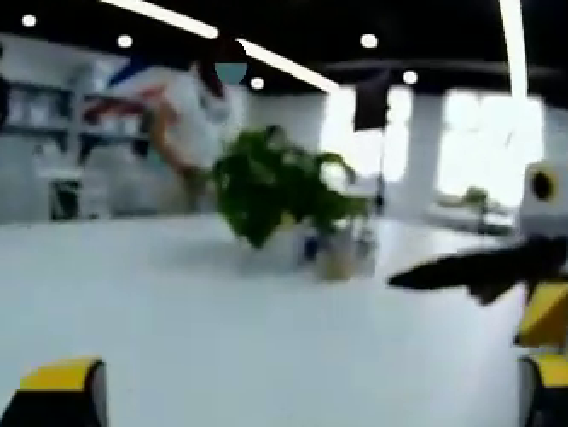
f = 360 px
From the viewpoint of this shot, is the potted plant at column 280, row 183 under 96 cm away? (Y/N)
Y
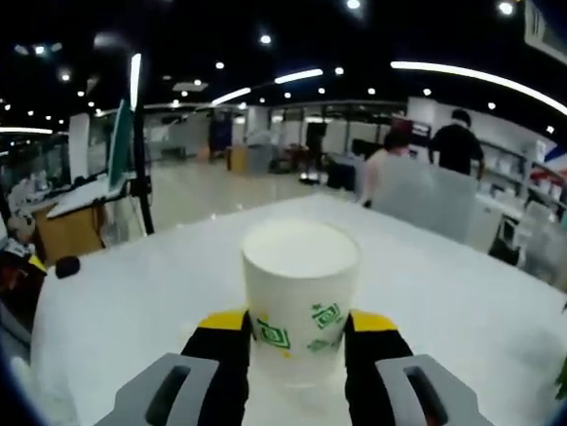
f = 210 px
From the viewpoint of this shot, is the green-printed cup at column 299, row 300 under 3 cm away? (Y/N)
N
